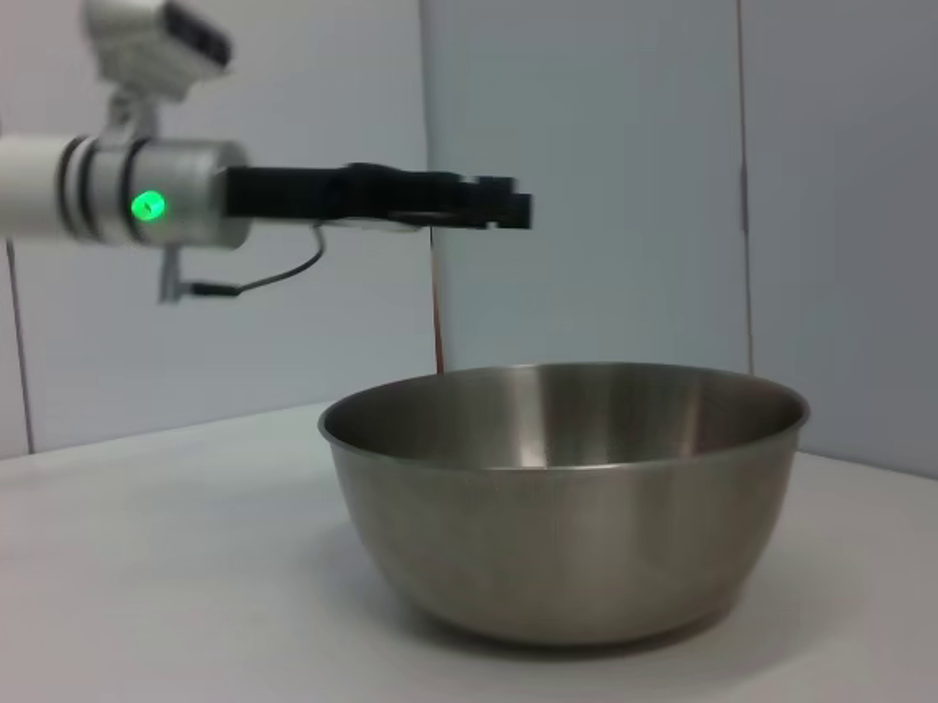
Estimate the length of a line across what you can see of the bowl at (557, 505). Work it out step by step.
True size ≈ 17.9 cm
Edges: (347, 504), (781, 504)
Size in the image = 781 - 347 = 434 px
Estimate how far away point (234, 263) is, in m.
0.906
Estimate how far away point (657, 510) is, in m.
0.369
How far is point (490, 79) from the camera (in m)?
0.922
